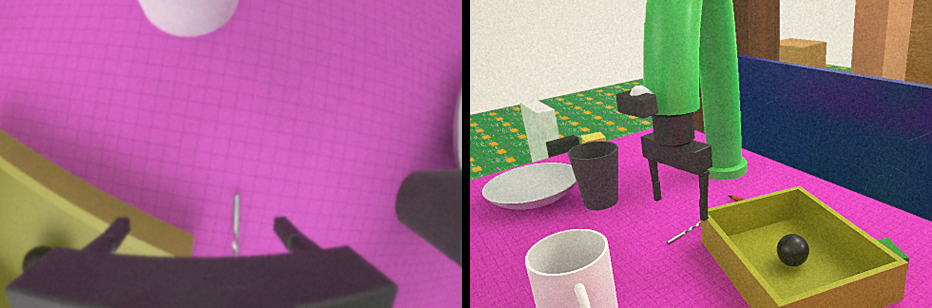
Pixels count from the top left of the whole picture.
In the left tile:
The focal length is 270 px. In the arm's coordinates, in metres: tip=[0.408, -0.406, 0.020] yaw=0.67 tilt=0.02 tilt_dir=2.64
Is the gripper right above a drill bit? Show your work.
Drill bit: at (236, 222)
Spot straight below the gripper: (202, 199)
Gap right in the picture ≈ 0.028 m
Gap up in the picture ≈ -0.018 m
Picture right, in the arm's axes = (cos(yaw), sin(yaw)) = (cos(0.67), sin(0.67)) = (0.784, 0.621)
Picture up, in the arm's axes = (-sin(yaw), cos(yaw)) = (-0.621, 0.784)
Move = gap right · picture right + gap up · picture up = 0.028 · (0.784, 0.621) + (-0.018) · (-0.621, 0.784) = (0.033, 0.003) m
Goal = tip + move = (0.408, -0.406) + (0.033, 0.003) = (0.441, -0.403) m
Distance to move = √(0.033² + 0.003²) = 0.033 m
Lined up (within 0.02 m)? 0.033 ≥ 0.02, so no
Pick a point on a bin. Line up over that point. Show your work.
Bin: at (24, 220)
Spot straight below the gripper: (202, 199)
Gap right in the picture ≈ -0.175 m
Gap up in the picture ≈ -0.029 m
Picture right, in the arm's axes = (cos(yaw), sin(yaw)) = (cos(0.67), sin(0.67)) = (0.784, 0.621)
Picture up, in the arm's axes = (-sin(yaw), cos(yaw)) = (-0.621, 0.784)
Move = gap right · picture right + gap up · picture up = -0.175 · (0.784, 0.621) + (-0.029) · (-0.621, 0.784) = (-0.119, -0.131) m
Goal = tip + move = (0.408, -0.406) + (-0.119, -0.131) = (0.289, -0.537) m
Distance to move = √((-0.119)² + (-0.131)²) = 0.177 m
Already lined up (within 0.02 m)? 0.177 ≥ 0.02, so no
